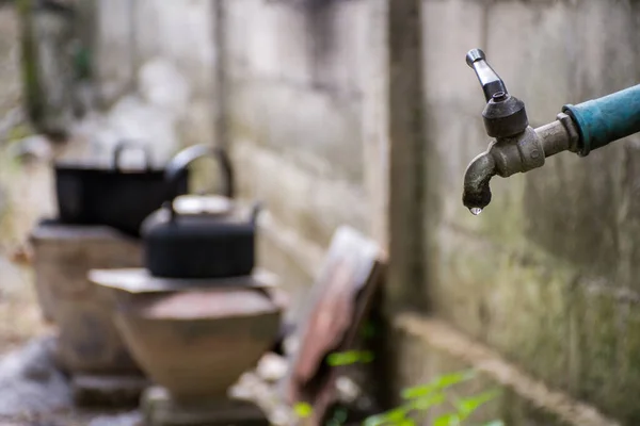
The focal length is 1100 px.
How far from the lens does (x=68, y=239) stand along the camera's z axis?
18.1ft

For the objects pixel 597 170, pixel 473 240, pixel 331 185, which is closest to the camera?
pixel 597 170

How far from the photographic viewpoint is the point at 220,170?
29.0 ft

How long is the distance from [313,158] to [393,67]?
1695 mm

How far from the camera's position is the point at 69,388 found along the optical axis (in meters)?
5.63

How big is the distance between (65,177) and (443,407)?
245cm

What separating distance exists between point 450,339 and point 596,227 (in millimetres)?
1129

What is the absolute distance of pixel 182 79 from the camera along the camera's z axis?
9.53 m

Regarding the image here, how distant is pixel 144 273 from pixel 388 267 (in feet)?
3.55

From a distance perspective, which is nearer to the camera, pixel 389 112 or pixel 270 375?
pixel 389 112

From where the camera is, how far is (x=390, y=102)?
4590 mm

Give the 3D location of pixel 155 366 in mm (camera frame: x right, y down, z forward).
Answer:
(-691, 646, 4602)

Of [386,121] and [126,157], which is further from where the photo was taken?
[126,157]

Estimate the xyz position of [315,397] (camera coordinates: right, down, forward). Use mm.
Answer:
(-20, 772, 4578)

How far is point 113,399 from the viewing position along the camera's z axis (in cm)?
542

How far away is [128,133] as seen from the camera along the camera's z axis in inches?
409

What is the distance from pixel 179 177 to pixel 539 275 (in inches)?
84.2

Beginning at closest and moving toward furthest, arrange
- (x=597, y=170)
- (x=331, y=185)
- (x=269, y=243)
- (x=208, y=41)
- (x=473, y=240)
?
(x=597, y=170) → (x=473, y=240) → (x=331, y=185) → (x=269, y=243) → (x=208, y=41)

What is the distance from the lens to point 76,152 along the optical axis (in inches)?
429

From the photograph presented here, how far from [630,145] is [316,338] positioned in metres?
2.10

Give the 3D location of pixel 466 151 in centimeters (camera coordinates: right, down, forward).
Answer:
(55, -23, 414)

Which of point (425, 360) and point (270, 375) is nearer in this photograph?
point (425, 360)

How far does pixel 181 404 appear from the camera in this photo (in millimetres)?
4703
